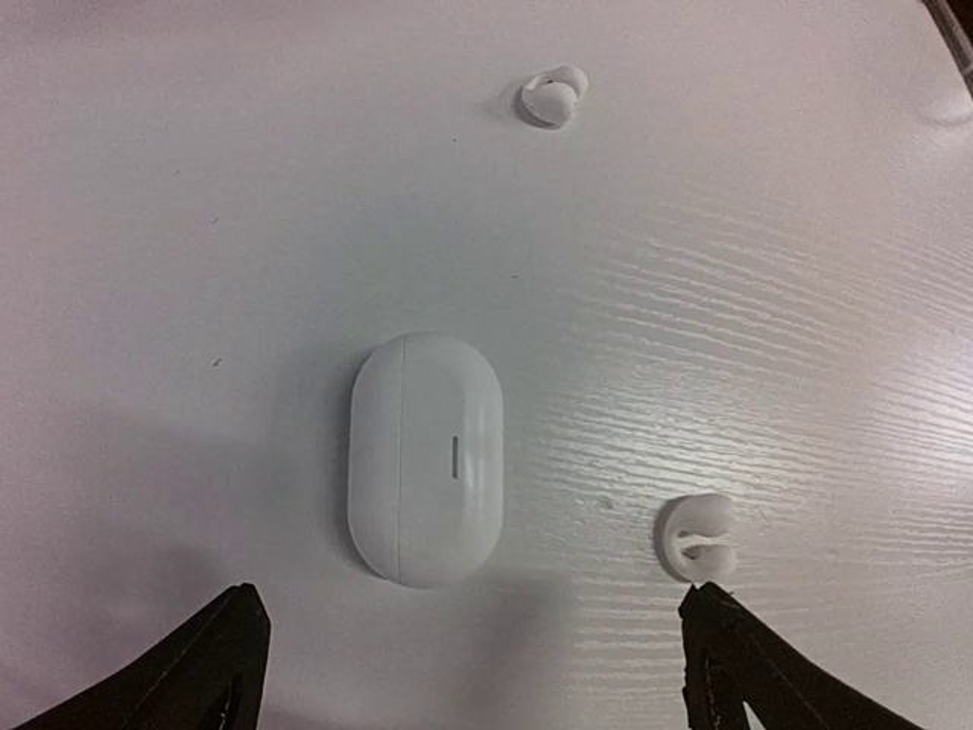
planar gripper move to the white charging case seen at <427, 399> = left 11 mm / up 23 mm
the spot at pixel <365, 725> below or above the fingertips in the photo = below
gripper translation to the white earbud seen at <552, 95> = right 29 mm / up 100 mm / forward 133 mm
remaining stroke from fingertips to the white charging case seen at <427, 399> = 50 mm
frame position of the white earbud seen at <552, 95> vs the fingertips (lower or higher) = higher
